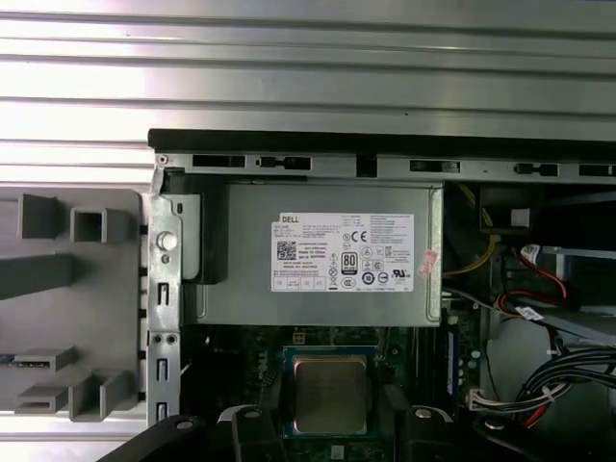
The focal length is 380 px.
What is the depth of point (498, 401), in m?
0.343
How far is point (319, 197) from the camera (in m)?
0.206
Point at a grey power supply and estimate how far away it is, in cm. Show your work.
Position in the image: (318, 254)
Edge pixels: (228, 252), (439, 254)
Apparent span = √((439 − 228)² + (254 − 252)²) = 211 px
Real span ≈ 11.5 cm
Distance = focal length × real span / apparent span = 380 × 11.5 / 211 = 20.7 cm
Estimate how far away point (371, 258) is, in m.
0.208
